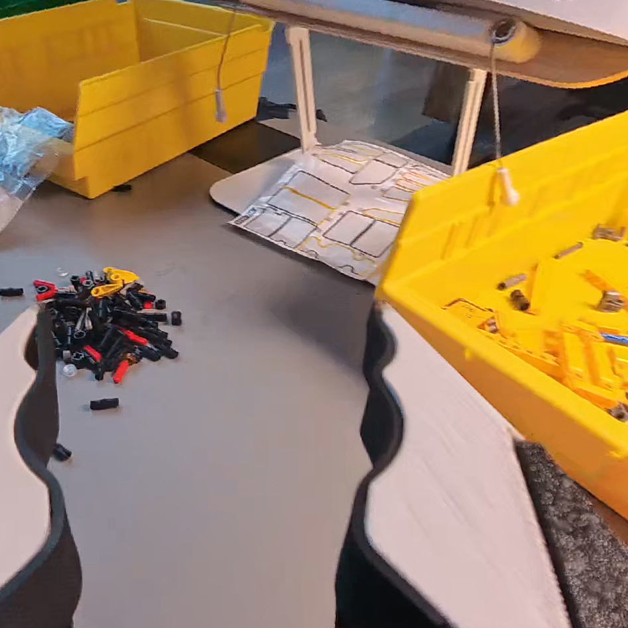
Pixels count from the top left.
Prompt: Which is at a greater distance from the camera, the surface at (244, 389) or the surface at (371, 165)?
Response: surface at (371, 165)

Prompt: Is the surface at (510, 542) farther from the camera than the surface at (192, 576), or is it the other way around?
Response: surface at (192, 576)

Prompt: Farther one, the surface at (73, 492) or the surface at (451, 593)?
Response: surface at (73, 492)

